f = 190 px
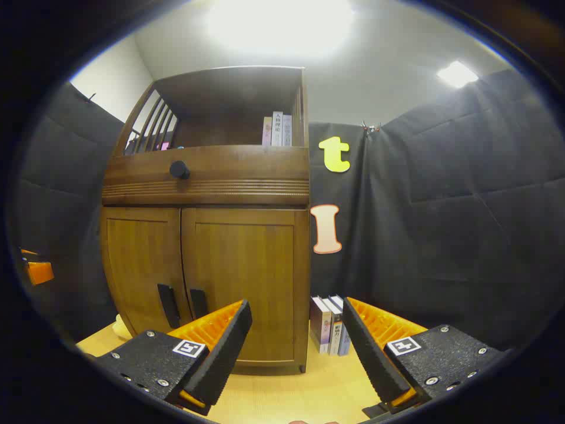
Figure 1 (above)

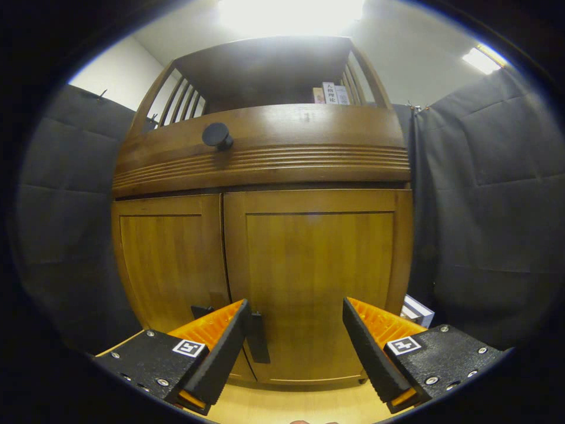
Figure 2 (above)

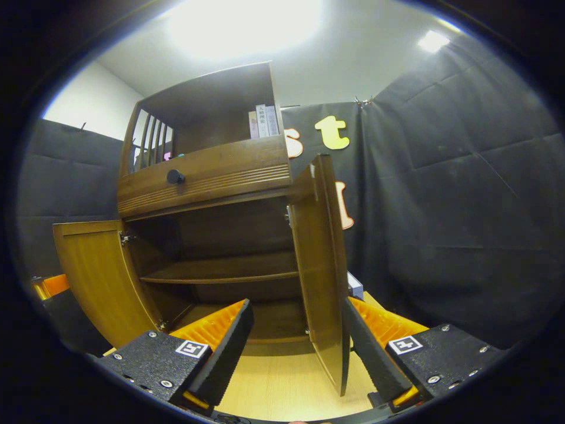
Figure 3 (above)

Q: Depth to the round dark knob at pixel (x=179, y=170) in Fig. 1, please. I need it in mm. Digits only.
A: 342
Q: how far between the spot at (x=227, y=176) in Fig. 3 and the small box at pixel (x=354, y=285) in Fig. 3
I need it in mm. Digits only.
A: 516
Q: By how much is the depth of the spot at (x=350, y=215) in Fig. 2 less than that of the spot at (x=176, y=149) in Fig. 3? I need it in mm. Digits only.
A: 570
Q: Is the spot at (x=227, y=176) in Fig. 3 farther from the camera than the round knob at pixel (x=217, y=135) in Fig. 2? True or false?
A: True
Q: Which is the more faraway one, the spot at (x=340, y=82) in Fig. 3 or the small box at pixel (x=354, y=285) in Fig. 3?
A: spot at (x=340, y=82) in Fig. 3
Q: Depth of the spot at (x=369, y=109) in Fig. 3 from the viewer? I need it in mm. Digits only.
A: 961
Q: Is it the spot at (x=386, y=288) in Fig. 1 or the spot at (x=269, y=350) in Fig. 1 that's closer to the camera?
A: spot at (x=269, y=350) in Fig. 1
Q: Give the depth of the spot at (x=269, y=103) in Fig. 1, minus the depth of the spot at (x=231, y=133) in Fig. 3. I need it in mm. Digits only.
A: -129
